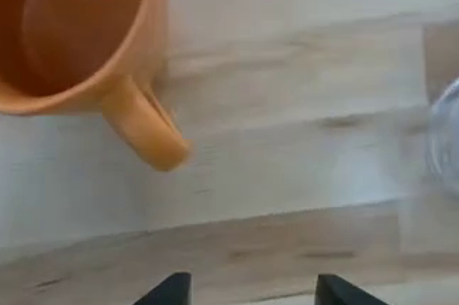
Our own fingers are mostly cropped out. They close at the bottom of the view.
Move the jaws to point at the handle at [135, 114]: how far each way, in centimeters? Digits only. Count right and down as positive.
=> (-3.8, -3.5)
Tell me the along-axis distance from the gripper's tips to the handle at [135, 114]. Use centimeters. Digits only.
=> 5.8
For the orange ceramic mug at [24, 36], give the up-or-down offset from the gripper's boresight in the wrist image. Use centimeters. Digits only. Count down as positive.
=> -6.2
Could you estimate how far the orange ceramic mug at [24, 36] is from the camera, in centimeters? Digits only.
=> 22.5
